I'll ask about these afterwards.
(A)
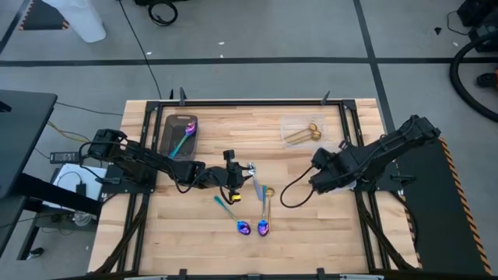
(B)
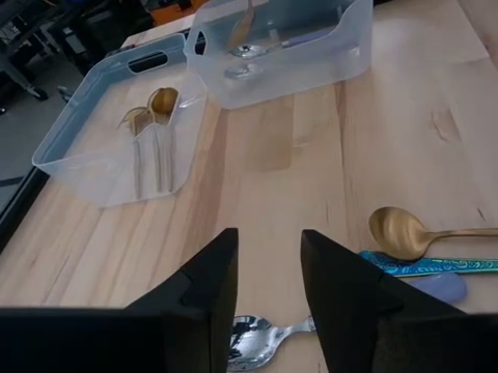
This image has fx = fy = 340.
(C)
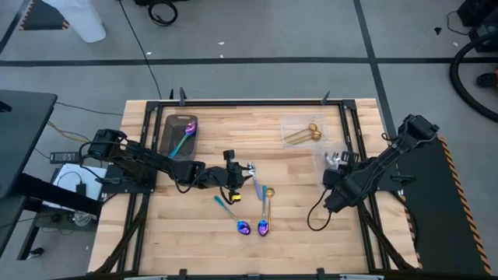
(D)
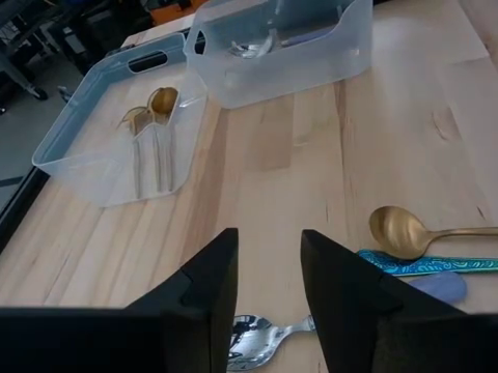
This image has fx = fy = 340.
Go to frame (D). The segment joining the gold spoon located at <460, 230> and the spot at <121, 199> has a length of 31cm.
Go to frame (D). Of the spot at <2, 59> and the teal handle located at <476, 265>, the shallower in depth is the teal handle located at <476, 265>.
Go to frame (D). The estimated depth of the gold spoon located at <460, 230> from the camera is 22cm.
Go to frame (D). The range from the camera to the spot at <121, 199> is 36cm.
